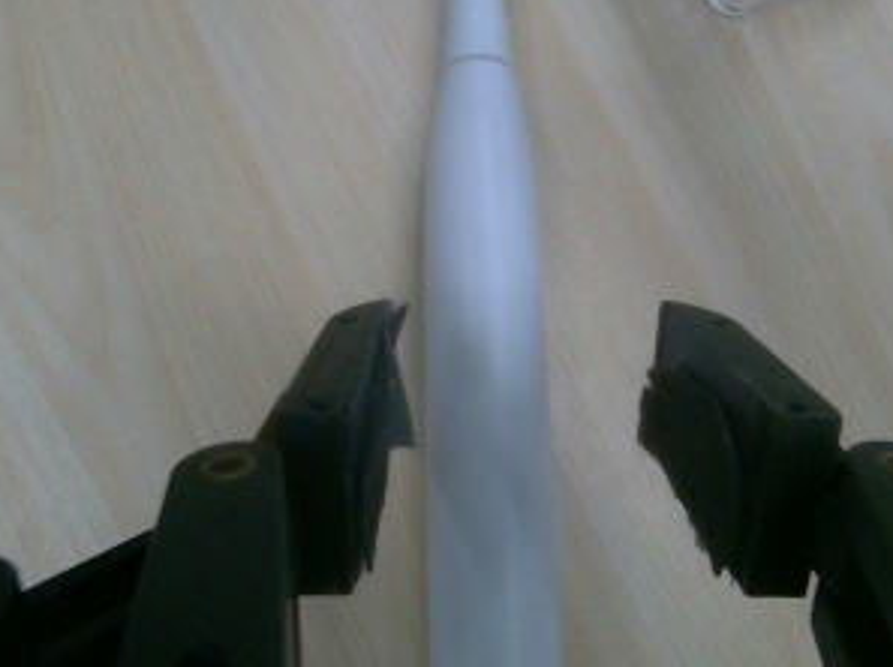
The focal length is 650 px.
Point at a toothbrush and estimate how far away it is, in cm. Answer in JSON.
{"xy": [491, 482], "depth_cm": 12.9}
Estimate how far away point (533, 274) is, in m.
0.140
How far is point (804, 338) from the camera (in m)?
0.159
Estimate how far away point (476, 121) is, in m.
0.145
